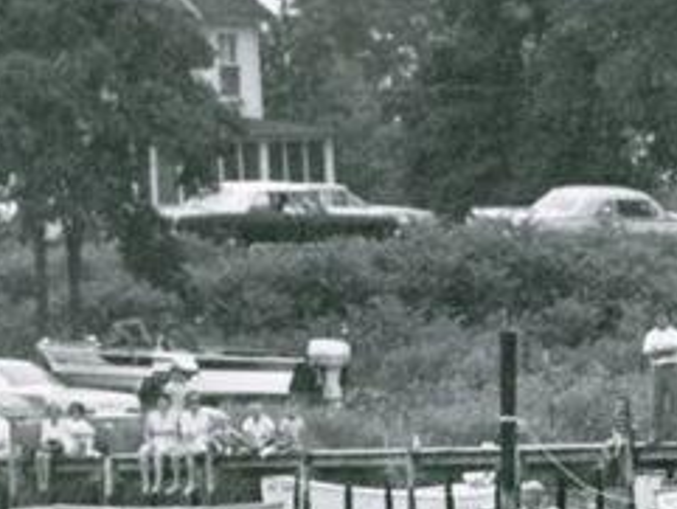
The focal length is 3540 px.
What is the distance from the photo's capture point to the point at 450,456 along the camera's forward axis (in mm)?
49136

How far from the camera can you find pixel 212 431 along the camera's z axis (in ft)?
162

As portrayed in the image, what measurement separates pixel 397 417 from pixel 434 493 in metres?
5.12

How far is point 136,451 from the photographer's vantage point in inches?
2002

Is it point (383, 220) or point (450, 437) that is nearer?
point (450, 437)

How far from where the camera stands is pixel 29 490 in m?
49.9

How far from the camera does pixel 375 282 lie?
6514 cm

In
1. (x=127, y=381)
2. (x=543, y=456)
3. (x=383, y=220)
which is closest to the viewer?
(x=543, y=456)

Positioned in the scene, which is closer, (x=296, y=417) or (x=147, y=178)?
(x=296, y=417)

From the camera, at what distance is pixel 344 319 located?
210 feet

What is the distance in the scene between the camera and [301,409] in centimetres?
5544

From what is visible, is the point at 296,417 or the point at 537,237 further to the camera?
the point at 537,237

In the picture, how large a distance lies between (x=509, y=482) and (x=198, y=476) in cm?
505

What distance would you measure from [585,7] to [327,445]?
26399 millimetres

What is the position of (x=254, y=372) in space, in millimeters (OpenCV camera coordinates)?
(-1399, 1958, 58814)

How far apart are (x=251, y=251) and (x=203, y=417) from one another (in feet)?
58.1

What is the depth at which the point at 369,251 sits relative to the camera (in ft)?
218

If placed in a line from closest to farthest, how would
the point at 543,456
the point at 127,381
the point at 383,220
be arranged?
the point at 543,456 → the point at 127,381 → the point at 383,220

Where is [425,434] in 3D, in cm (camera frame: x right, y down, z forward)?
(133, 274, 5393)

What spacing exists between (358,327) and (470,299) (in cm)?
261

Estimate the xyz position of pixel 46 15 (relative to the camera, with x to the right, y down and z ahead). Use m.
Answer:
(-4.97, -4.06, 60.53)

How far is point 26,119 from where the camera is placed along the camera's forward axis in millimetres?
60703

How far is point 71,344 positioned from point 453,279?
8.32m
